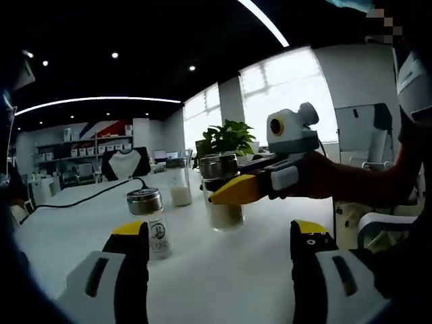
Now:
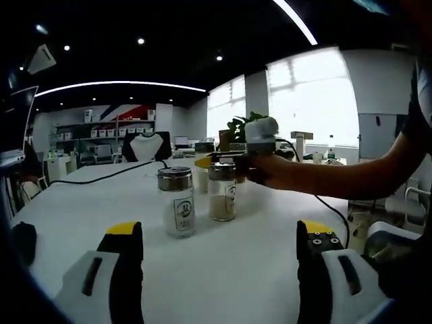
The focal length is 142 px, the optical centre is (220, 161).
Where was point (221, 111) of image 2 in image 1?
[197, 121]
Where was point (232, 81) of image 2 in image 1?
[206, 90]
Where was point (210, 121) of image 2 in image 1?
[187, 132]
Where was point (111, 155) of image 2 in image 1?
[93, 174]
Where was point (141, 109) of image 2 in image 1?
[118, 124]
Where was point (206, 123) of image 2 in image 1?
[183, 135]
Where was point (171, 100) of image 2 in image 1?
[147, 114]
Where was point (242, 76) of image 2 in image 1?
[216, 84]
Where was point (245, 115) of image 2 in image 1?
[220, 124]
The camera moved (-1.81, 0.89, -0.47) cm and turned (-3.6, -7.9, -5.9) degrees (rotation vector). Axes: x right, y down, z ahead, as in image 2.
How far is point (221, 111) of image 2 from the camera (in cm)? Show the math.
Same point in image 1: (197, 121)
Lens distortion: small
With the camera's turn undone = (197, 121) rotated by (3.6, 7.9, 5.9) degrees = (221, 110)
Parallax in y = 110 - 111 = -1 px, too small to triangulate
Estimated depth ~ 390.9 cm
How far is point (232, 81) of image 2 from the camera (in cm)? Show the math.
Same point in image 1: (206, 90)
Lens distortion: too large to triangulate
Estimated depth ~ 343.5 cm
